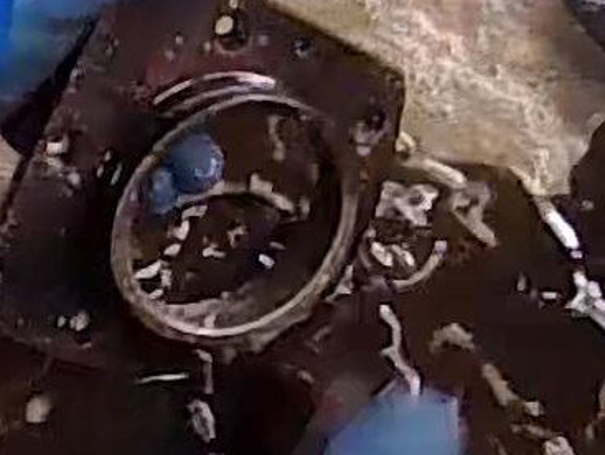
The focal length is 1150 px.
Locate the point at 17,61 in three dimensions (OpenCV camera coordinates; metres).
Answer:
(-0.086, -0.050, 0.344)

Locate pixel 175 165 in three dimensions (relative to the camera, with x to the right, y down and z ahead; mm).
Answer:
(-44, -21, 397)

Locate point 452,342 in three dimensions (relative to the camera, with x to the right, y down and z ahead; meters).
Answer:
(0.060, 0.046, 0.462)

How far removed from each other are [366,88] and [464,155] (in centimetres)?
8.8

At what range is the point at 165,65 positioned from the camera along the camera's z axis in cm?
39.1

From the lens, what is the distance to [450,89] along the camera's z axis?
0.52 m

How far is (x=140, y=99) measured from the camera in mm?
392

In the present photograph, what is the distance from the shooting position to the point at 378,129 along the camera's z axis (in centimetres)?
44.1

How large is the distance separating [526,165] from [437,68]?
0.06m

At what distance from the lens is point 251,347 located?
457 mm

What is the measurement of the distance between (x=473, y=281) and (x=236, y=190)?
105 mm

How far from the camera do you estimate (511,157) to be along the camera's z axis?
50.5 centimetres

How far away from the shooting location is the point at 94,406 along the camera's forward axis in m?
0.43

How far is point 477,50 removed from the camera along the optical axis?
0.53m

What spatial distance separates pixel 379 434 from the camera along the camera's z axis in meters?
0.34

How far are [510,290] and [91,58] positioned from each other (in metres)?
0.20

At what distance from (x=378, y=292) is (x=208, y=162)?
10.6 cm

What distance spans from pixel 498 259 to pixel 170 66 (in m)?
0.17
